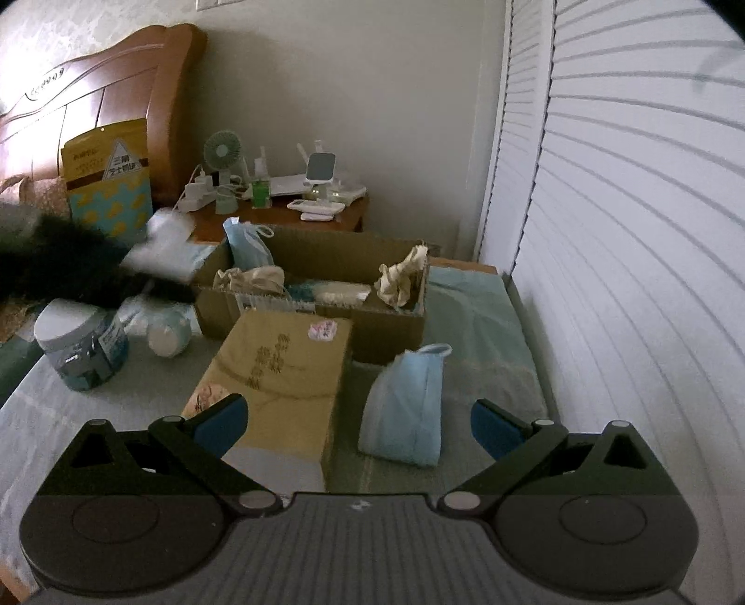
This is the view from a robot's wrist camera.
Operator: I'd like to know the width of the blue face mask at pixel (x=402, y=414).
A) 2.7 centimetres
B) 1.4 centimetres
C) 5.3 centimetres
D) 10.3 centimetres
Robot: C
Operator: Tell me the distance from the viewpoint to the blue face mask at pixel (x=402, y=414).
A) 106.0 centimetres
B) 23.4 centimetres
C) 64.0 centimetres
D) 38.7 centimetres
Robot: B
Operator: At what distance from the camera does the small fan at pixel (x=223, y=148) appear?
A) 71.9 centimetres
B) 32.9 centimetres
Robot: A
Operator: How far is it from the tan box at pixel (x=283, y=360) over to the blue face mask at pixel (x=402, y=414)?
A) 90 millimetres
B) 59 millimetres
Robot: A
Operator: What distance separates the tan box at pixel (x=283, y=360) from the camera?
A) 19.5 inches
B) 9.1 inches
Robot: B
